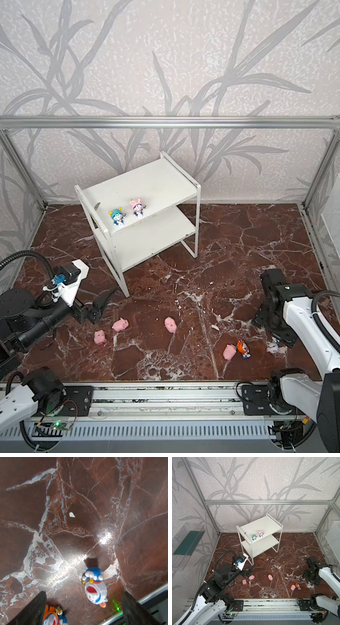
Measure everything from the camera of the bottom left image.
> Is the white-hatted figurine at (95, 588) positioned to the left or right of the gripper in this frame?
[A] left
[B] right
B
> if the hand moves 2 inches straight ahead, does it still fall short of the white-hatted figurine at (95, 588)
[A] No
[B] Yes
A
